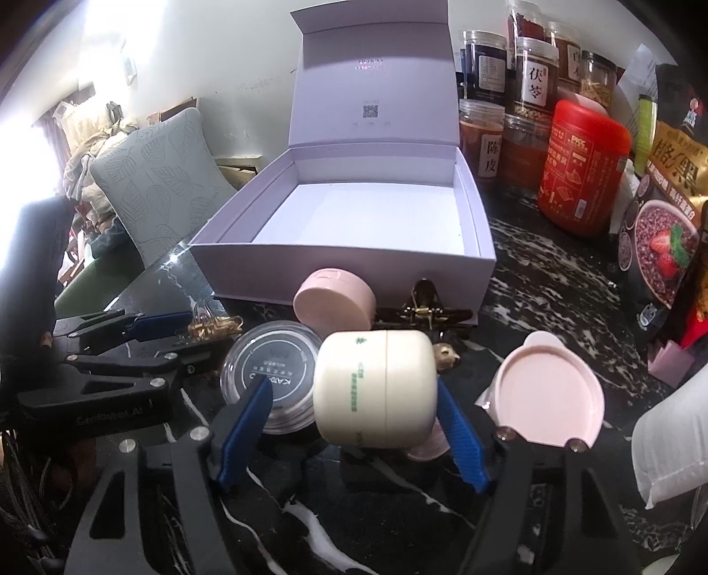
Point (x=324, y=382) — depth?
98 millimeters

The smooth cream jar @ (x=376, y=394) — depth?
94 millimeters

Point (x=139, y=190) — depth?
590 millimeters

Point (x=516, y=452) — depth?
57 millimeters

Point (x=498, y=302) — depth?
190 millimeters

